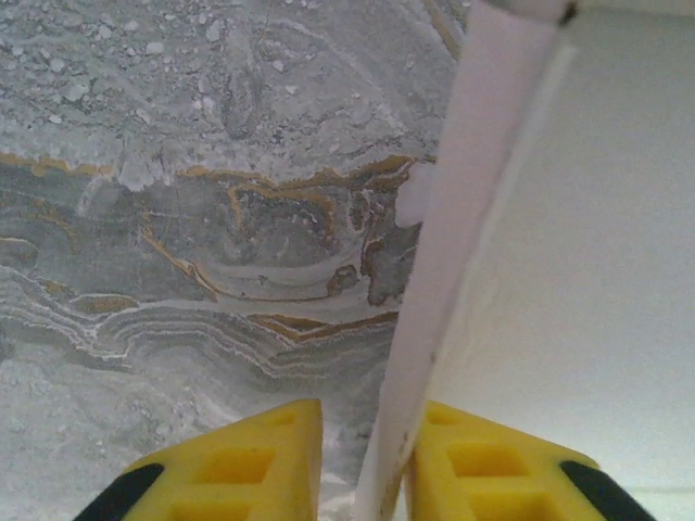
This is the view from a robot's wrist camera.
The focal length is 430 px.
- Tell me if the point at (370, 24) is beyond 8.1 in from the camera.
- No.
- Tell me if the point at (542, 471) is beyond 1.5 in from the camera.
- Yes.
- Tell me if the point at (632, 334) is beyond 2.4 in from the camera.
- Yes.
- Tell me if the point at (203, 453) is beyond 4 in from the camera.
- No.
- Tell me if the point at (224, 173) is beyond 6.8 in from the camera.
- No.
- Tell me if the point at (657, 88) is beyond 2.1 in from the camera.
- Yes.
